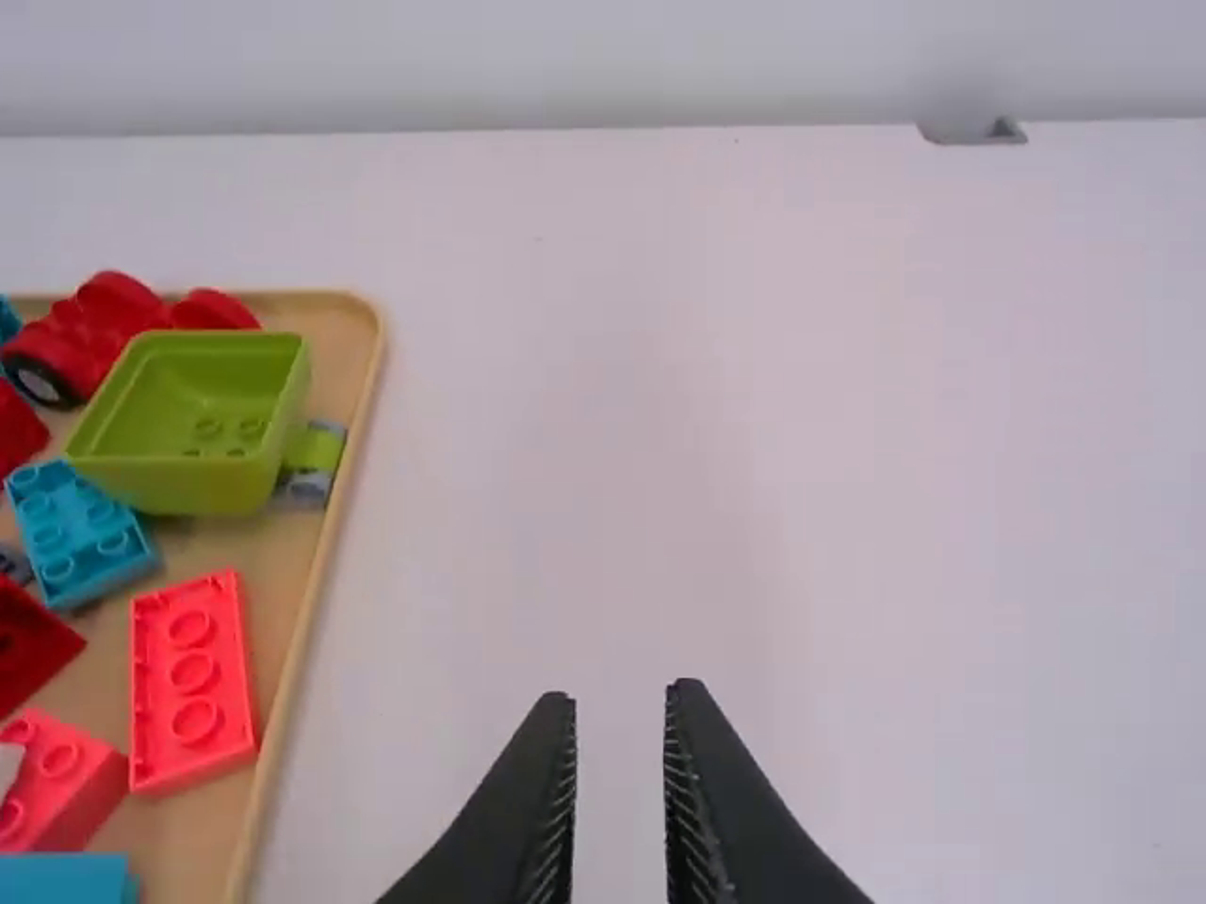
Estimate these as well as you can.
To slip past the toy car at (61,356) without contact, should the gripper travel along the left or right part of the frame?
right

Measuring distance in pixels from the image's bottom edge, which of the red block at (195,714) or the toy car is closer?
the red block

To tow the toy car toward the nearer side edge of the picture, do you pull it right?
no

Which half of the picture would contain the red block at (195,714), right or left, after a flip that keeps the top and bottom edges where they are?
right

